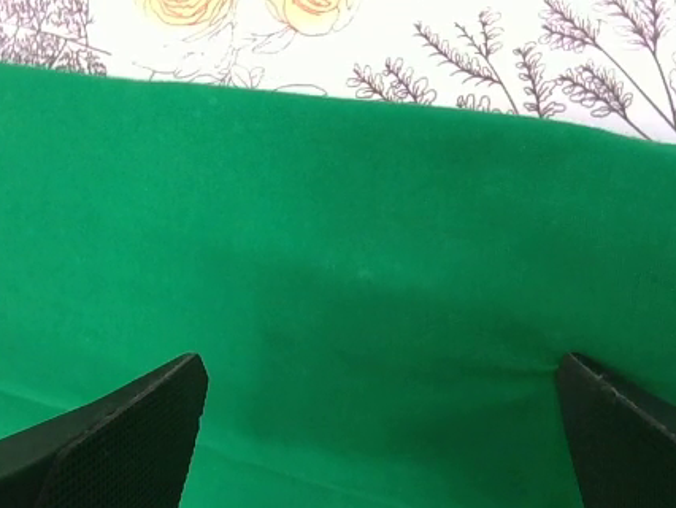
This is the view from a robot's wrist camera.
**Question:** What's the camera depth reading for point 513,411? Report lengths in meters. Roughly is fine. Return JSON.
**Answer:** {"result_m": 0.15}

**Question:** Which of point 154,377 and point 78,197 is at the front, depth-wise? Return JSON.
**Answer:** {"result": "point 154,377"}

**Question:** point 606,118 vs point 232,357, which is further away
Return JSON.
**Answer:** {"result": "point 232,357"}

